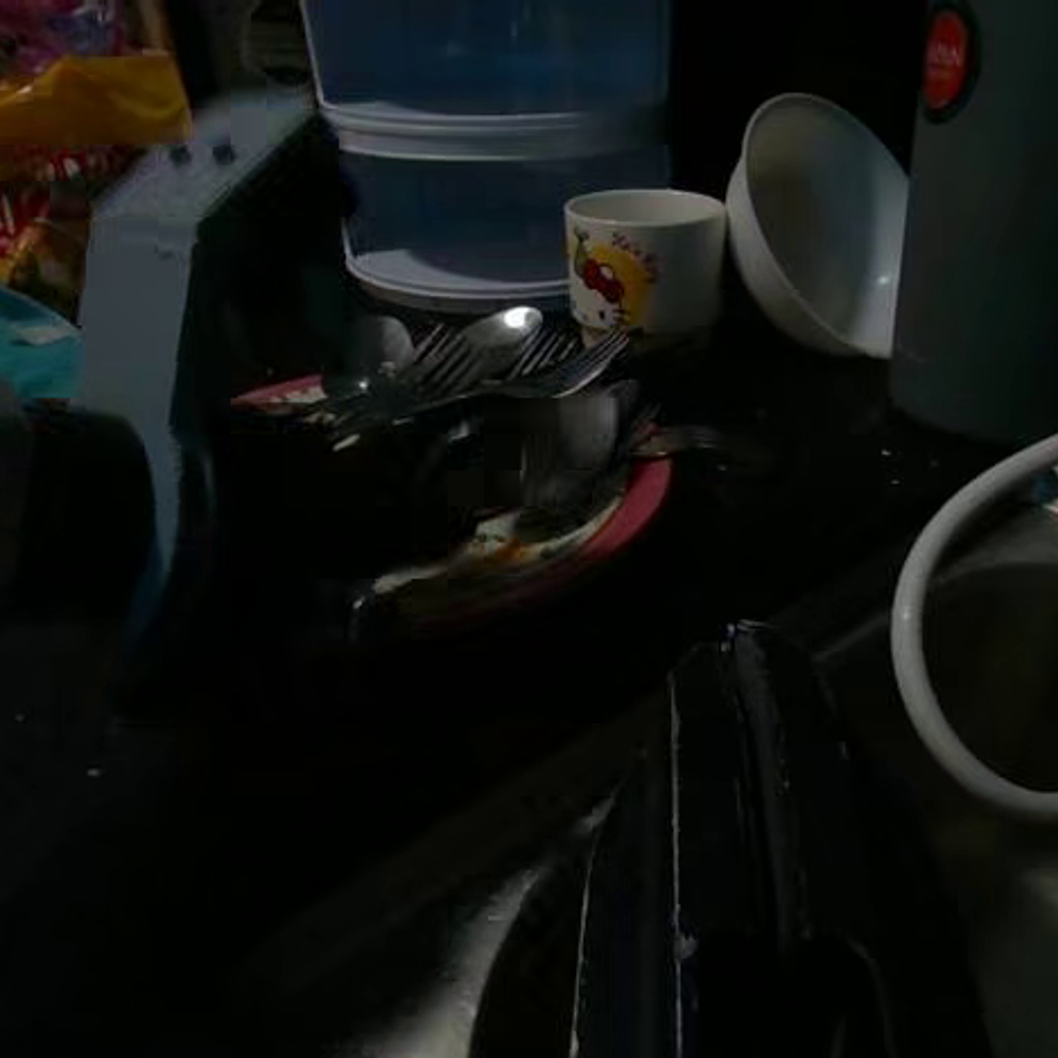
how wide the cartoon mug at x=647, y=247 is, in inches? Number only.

3.0

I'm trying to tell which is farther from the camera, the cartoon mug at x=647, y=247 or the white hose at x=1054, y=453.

cartoon mug

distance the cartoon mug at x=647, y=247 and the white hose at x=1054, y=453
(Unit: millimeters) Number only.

217

